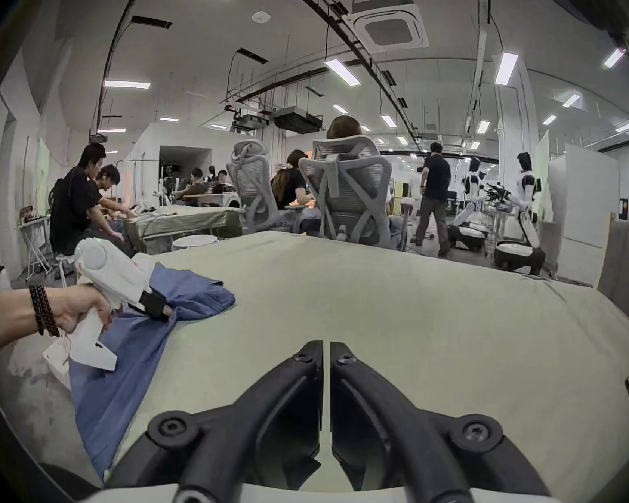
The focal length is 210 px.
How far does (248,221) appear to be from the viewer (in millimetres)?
1597

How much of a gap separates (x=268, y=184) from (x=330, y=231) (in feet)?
2.10

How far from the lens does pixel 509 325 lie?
1.091ft

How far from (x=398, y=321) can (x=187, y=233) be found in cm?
183.1

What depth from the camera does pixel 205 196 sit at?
2.90 metres

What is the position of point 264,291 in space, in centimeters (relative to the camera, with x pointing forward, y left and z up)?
(54.4, 13.2, -10.4)

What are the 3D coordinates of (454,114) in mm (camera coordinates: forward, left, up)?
(5333, -4813, 4841)

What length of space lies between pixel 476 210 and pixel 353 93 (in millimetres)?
5595

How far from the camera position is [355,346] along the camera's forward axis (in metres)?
0.34

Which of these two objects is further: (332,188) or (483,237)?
(483,237)

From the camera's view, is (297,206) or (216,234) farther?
(216,234)

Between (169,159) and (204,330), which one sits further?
(169,159)

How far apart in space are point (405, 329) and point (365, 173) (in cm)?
77.9

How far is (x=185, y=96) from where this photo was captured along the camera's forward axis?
4710 millimetres

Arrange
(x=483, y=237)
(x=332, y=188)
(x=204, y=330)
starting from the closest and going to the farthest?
(x=204, y=330) → (x=332, y=188) → (x=483, y=237)

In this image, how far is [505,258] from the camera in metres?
1.84

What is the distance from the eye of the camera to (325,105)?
6.41m

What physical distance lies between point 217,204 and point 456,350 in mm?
3232

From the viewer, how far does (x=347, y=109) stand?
6392 mm

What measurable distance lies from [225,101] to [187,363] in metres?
7.48

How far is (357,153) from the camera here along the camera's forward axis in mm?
923

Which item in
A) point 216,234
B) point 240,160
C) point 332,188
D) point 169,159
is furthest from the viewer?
point 169,159

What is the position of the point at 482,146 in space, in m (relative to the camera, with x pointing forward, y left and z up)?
(5.058, -5.576, 3.554)
